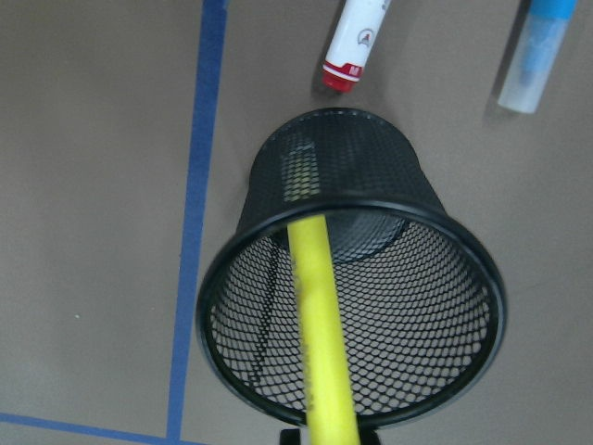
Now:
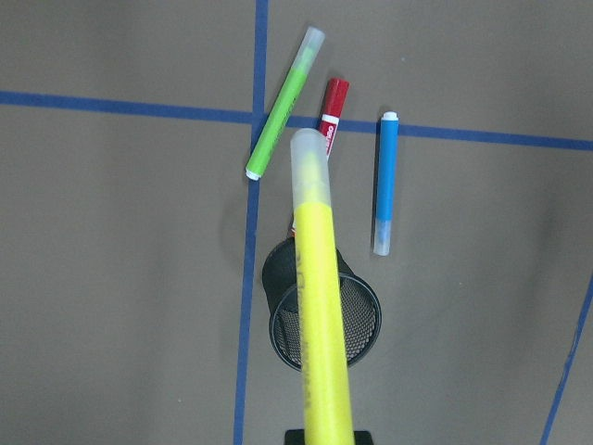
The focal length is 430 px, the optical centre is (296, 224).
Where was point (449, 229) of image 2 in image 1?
out of view
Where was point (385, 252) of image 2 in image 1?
[529, 106]
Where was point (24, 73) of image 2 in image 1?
out of view
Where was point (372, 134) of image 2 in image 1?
out of view
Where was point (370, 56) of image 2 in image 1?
out of view
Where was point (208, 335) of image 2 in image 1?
[123, 219]
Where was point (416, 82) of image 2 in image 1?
out of view
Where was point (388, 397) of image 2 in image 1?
hidden
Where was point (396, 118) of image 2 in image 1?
out of view
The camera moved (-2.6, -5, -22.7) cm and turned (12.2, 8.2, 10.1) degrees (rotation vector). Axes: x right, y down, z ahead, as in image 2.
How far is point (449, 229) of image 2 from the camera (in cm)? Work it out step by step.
Match in image 1: out of view, so can't triangulate
Depth by eye ≈ 43.7 cm
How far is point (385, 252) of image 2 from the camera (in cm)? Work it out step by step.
Match in image 1: (529, 106)
Lens distortion: small
Corrected for the turn = (529, 106) rotated by (-12.2, -8.2, -10.1) degrees = (433, 174)
Shift in y = 174 − 252 = -78 px
Pixels from centre = 174 − 224 = -50 px
Depth = (focal length × move down − pixels from centre × move ahead) ÷ shift = (430 × (-5) − (-50) × (-22.7)) ÷ (-78) = (-2150 − 1135) ÷ (-78) = -3285 ÷ (-78) = 42.1 cm
